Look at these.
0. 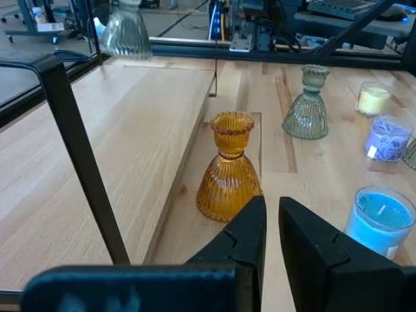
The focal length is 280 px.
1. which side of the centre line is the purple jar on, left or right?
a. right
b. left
a
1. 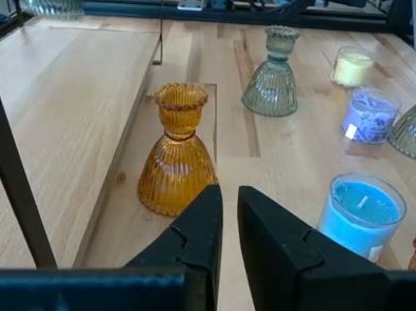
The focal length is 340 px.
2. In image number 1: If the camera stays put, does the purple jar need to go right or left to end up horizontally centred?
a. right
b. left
b
